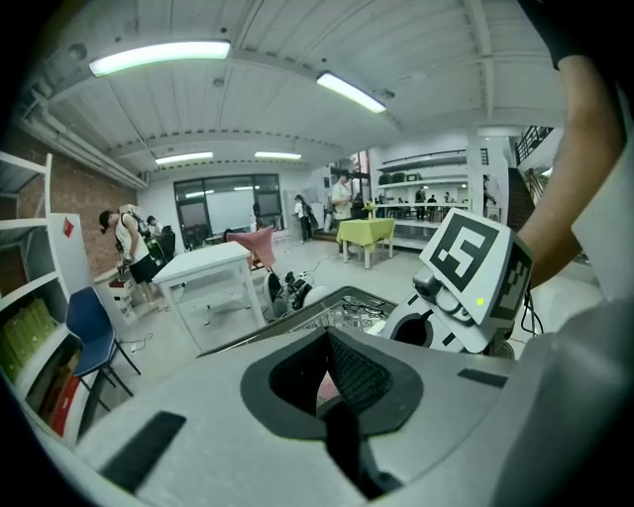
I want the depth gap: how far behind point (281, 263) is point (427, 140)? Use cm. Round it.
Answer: About 261 cm further away.
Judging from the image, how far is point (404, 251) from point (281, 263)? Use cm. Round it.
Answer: Somewhere around 261 cm.
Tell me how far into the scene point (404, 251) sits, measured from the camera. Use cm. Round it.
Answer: Maybe 303 cm.
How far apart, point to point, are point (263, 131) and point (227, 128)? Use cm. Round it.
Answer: About 74 cm, straight-line.
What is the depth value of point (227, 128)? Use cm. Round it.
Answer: Close to 207 cm.
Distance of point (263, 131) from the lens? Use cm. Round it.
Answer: I'd estimate 251 cm.
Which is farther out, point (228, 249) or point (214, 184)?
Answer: I'd go with point (214, 184).
